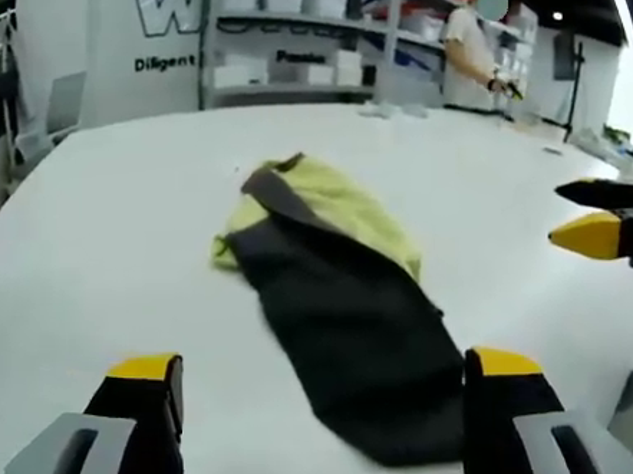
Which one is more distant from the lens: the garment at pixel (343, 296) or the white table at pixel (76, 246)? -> white table
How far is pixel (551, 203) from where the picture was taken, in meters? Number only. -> 0.500
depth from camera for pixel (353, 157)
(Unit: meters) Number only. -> 0.600
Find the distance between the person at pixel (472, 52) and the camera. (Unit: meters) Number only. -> 1.283
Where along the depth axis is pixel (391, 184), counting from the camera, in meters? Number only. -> 0.493
